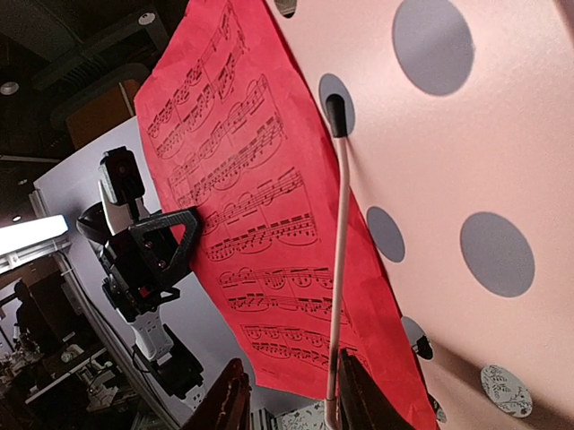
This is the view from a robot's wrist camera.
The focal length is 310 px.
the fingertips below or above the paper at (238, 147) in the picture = below
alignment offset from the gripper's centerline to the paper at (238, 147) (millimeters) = left 28 / up 51
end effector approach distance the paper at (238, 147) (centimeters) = 9.8
